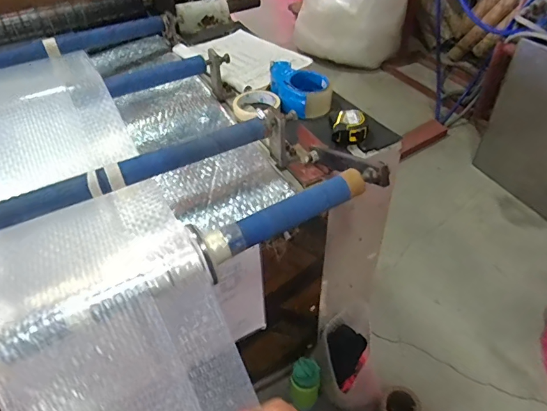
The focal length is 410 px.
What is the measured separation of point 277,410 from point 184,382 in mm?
125

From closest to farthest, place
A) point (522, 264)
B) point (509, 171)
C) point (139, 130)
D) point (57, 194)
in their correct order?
point (57, 194) → point (139, 130) → point (522, 264) → point (509, 171)

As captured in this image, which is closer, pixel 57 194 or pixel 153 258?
pixel 153 258

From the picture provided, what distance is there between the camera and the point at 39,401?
409 millimetres

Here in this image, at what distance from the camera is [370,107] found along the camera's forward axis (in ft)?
8.177

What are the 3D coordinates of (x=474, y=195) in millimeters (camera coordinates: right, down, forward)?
(877, -43, 1790)

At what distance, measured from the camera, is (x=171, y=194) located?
2.158ft

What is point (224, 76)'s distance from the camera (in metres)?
0.913

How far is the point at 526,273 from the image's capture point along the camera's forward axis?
4.809 feet

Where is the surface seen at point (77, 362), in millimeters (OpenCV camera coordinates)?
(-202, 161, 421)

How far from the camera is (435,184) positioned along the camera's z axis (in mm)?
1890

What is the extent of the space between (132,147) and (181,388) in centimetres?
37.9

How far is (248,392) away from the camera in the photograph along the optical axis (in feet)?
1.615

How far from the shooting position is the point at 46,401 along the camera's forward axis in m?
0.412

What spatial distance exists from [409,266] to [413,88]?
4.106 ft

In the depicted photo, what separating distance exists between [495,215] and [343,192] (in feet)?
4.637

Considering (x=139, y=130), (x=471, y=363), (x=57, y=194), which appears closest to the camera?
(x=57, y=194)

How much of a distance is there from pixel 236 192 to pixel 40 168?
292 mm

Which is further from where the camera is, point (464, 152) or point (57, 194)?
point (464, 152)

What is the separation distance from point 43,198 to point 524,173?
1.683 m

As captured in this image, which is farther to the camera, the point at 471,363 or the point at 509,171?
the point at 509,171

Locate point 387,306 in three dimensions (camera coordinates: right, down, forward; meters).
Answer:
(0.370, 0.326, 1.329)

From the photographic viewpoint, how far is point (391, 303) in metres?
1.340
